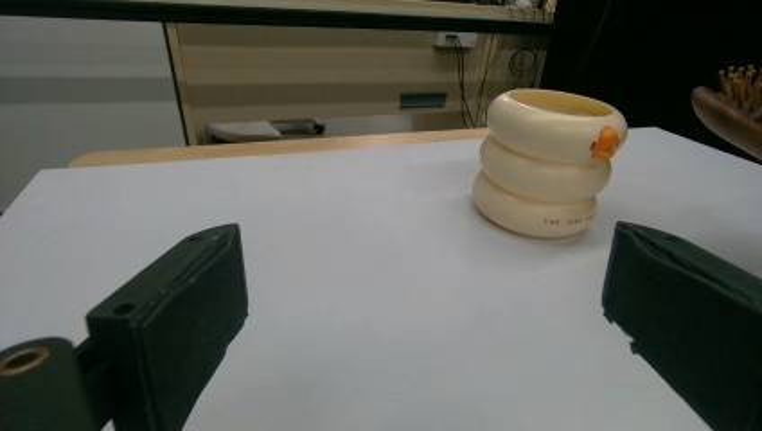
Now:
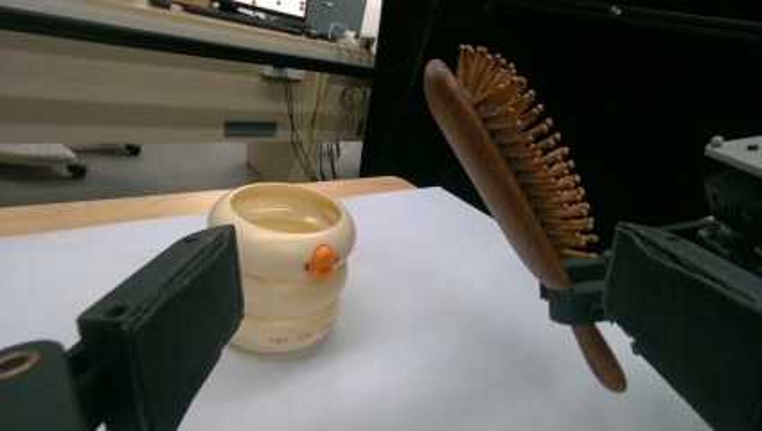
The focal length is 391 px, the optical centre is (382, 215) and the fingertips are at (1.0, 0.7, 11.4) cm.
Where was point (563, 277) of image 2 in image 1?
out of view
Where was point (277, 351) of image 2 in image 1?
[543, 235]
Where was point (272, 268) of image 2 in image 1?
[554, 148]
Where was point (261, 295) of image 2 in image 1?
[535, 177]
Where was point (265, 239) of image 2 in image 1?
[552, 120]
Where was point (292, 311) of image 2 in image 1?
[565, 195]
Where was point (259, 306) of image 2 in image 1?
[533, 187]
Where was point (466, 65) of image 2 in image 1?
out of view
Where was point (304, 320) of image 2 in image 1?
[575, 206]
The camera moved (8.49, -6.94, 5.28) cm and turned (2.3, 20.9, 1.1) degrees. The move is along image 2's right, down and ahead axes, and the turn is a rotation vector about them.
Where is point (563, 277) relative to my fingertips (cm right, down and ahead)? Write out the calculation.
Match in image 1: out of view, so can't triangulate
Estimated depth ≈ 18.8 cm
Right of the camera = (x − centre x) × depth ÷ focal length = (563 − 382) × 18.8 ÷ 391 = 8.7 cm
Down from the camera = (y − centre y) × depth ÷ focal length = (277 − 215) × 18.8 ÷ 391 = 3.0 cm
Offset = (right, down, depth) − fingertips = (8.7, 3.0, 18.8) − (1.0, 0.7, 11.4) = (7.7, 2.3, 7.4) cm
Between the fingers? no
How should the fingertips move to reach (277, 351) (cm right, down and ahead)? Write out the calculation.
Match in image 1: (543, 235)
Lens distortion: small
With the camera's turn undone = (543, 235) rotated by (-2.3, -20.9, -1.1) degrees = (393, 247)
Parallax in x = 393 − 277 = 116 px
Pixels from centre = 393 − 382 = 11 px
Depth = (focal length × move right − pixels from centre × move ahead) ÷ parallax = (391 × 8.49 − 11 × 5.28) ÷ 116 = (3319.59 − 58.08) ÷ 116 = 3261.51 ÷ 116 = 28.1 cm
Right of the camera = (x − centre x) × depth ÷ focal length = (277 − 382) × 28.1 ÷ 391 = -7.5 cm
Down from the camera = (y − centre y) × depth ÷ focal length = (351 − 215) × 28.1 ÷ 391 = 9.8 cm
Offset = (right, down, depth) − fingertips = (-7.5, 9.8, 28.1) − (1.0, 0.7, 11.4) = (-8.5, 9.1, 16.7) cm
Between the fingers? no
